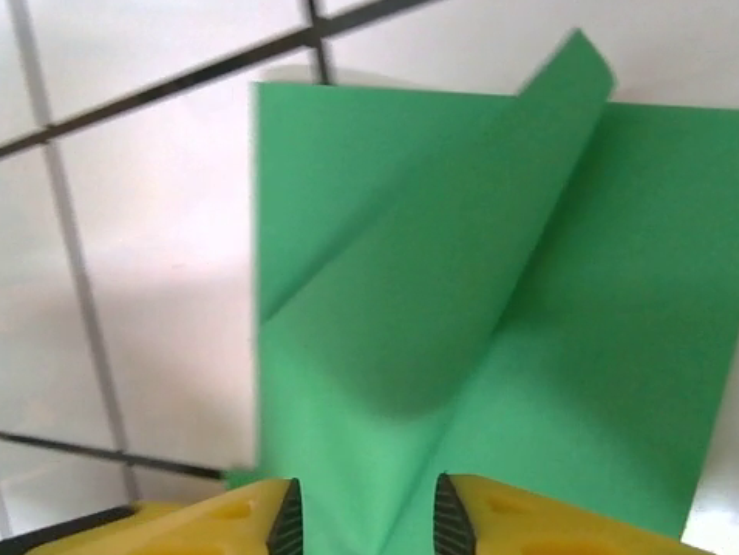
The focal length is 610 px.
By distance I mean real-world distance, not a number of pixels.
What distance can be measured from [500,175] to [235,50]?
6.5 cm

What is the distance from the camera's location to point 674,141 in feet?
0.295

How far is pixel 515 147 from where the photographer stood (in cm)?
10.1

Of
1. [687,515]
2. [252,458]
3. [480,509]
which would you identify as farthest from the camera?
[252,458]

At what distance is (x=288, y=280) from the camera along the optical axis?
13.6 centimetres

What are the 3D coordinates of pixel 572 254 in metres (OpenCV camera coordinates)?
(0.033, -0.004, 0.101)

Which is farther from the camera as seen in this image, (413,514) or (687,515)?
(413,514)

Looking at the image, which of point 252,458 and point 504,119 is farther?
point 252,458

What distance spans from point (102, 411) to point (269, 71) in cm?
12.3

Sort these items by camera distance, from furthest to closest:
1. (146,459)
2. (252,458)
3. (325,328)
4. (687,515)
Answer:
(146,459) > (252,458) > (325,328) > (687,515)

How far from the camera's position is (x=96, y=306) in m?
0.179

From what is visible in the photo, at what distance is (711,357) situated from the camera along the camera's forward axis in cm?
9.4

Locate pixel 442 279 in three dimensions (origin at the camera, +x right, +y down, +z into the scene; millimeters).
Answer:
(13, 0, 113)

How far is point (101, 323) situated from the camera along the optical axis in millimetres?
179

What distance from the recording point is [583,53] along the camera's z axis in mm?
94

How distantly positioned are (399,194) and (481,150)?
1.9 centimetres

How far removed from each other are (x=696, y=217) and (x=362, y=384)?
0.069 metres

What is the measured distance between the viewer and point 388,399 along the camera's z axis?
12.5 centimetres

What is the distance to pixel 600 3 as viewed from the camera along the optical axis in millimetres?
92

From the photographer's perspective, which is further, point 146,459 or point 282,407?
point 146,459

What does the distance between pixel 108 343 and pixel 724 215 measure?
0.160m

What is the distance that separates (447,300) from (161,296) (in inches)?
3.33

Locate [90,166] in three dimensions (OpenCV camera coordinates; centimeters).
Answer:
(-7.7, -3.1, 16.6)
